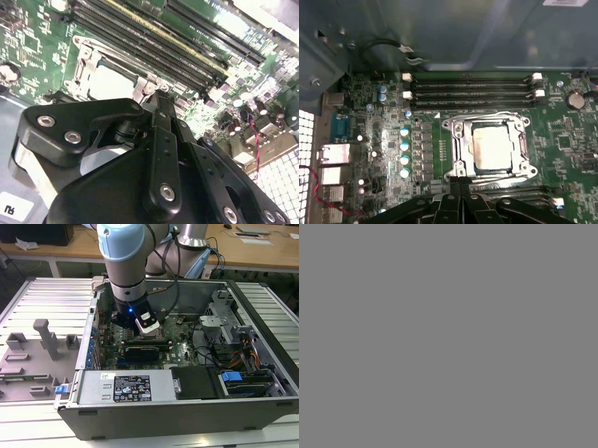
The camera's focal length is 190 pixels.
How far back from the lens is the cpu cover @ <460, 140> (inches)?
7.8in

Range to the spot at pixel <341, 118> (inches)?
7.5in

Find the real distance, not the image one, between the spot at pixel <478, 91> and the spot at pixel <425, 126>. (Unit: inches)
2.9in

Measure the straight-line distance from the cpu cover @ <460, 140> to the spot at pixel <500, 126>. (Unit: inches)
1.9in

